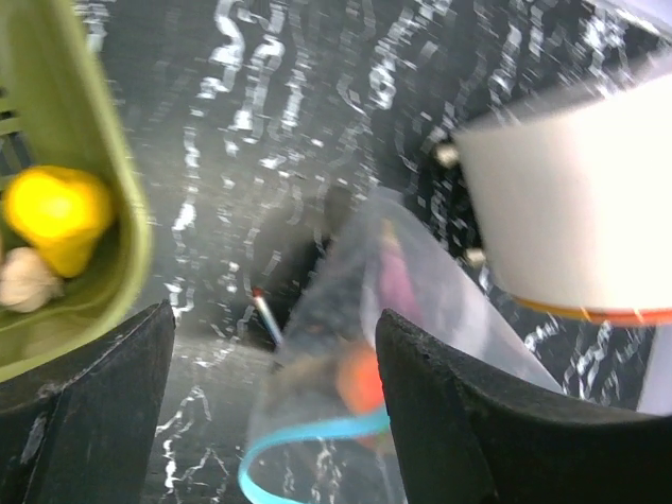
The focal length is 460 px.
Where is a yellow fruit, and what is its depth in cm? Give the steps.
Position in the image: (57, 211)
Endpoints: (24, 171), (96, 247)
Size in pixels = √((96 - 24)² + (247 - 171)²) = 105 px
Actual size ≈ 7.4 cm
Depth = focal length · actual size / size in pixels = 460 · 7.4 / 105 = 32.4 cm
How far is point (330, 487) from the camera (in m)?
0.529
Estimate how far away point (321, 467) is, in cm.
52.1
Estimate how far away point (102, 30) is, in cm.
39.8
